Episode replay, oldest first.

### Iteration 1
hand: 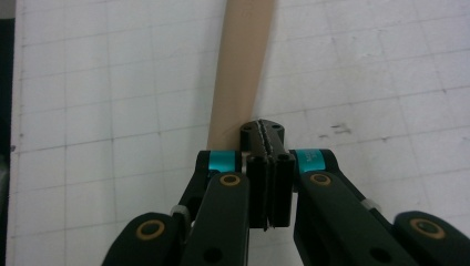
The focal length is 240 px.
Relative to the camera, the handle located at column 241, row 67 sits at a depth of 0.096 m.

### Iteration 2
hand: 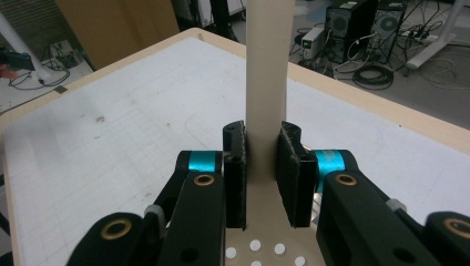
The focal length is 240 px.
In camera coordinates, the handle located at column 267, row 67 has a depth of 0.086 m.

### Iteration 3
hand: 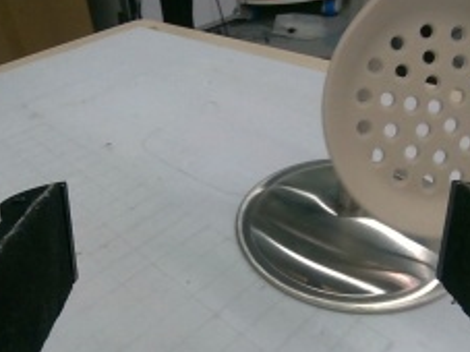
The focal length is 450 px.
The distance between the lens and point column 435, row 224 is 0.244 m.
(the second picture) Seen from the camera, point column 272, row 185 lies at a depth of 0.113 m.
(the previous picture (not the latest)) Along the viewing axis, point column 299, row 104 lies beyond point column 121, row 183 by 0.063 m.
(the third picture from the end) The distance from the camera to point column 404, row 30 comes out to 0.123 m.
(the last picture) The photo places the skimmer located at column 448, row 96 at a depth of 0.228 m.
